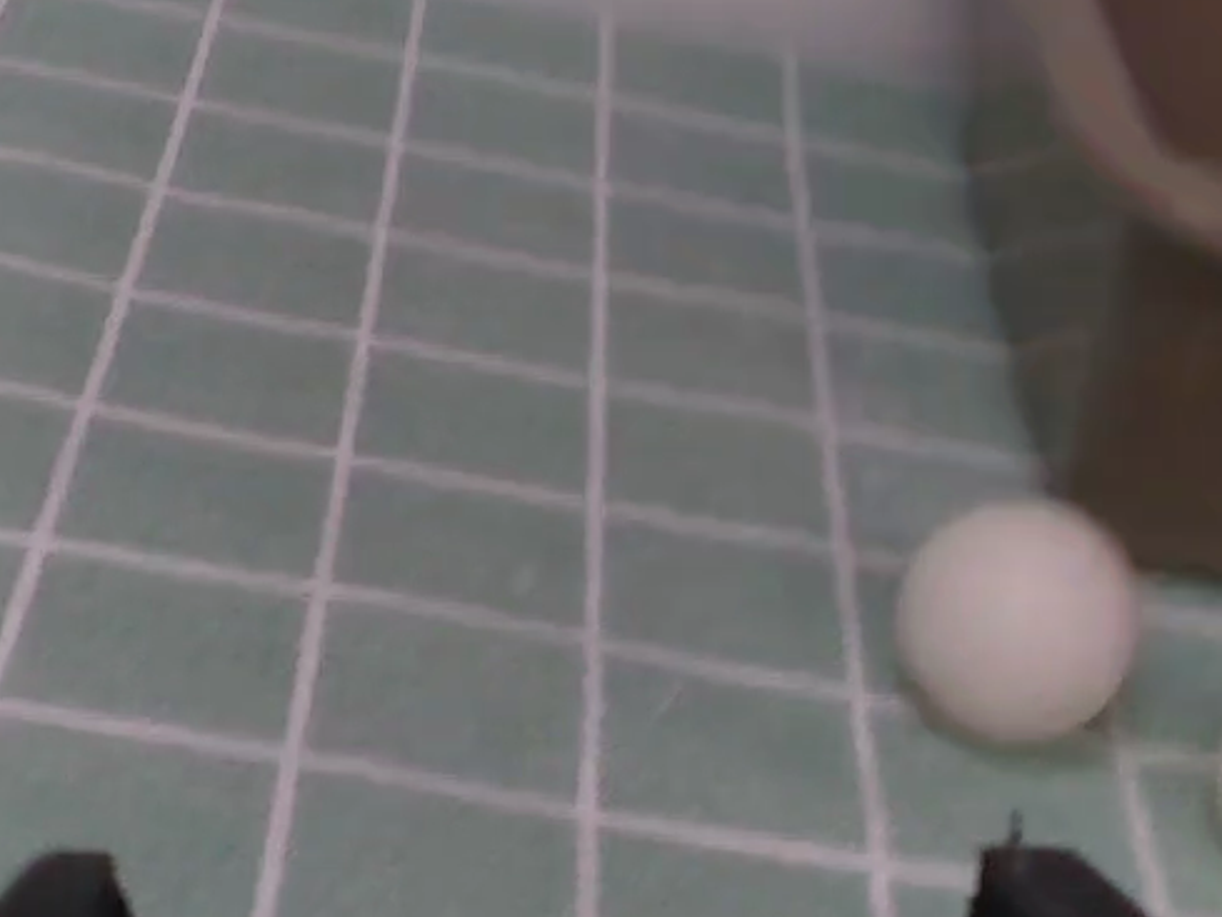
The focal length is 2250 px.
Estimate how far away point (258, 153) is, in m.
0.496
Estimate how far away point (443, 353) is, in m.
0.453
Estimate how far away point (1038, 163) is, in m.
0.471
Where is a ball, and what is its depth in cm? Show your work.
Location: (1018, 583)
Opposite edges: (1017, 500), (1017, 743)
Size in the image = 743 - 500 = 243 px
True size: about 4.1 cm
Distance from the camera = focal length * true size / size in the image = 2250 * 4.1 / 243 = 38.0 cm
